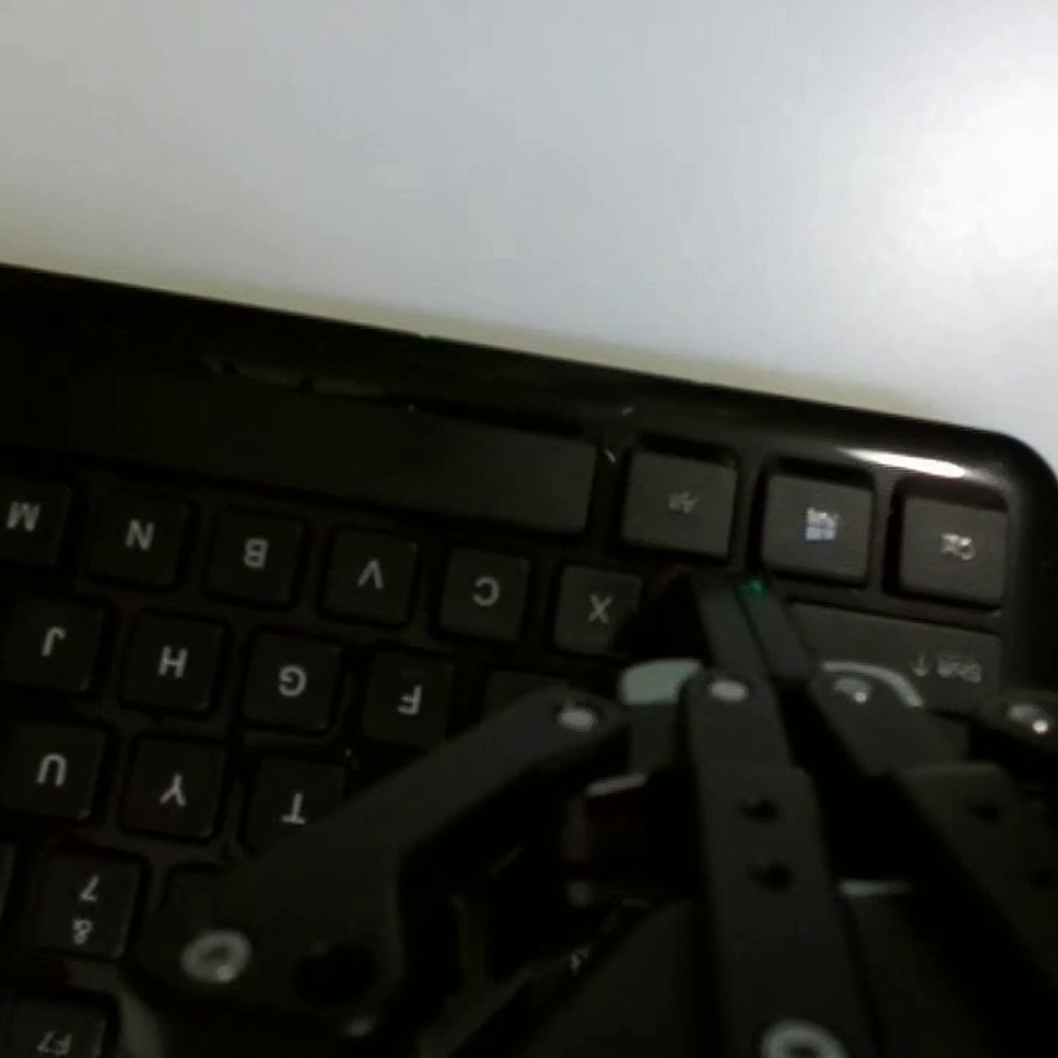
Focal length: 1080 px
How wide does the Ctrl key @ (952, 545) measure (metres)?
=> 0.019
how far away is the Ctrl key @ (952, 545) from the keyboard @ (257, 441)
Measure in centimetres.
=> 11.8
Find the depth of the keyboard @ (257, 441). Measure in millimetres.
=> 179
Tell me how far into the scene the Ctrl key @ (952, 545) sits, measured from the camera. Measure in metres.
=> 0.182
